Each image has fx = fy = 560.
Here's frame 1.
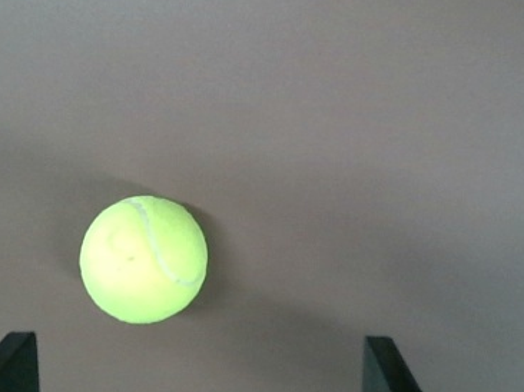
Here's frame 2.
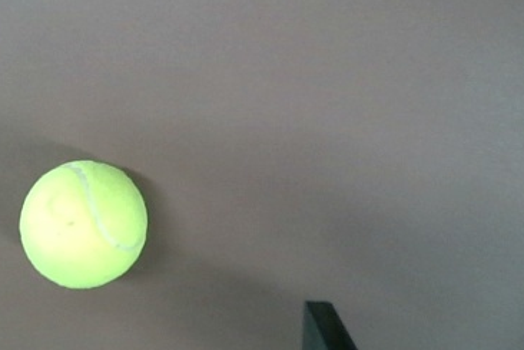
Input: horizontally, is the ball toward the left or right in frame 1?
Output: left
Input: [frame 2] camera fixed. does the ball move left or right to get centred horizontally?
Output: right
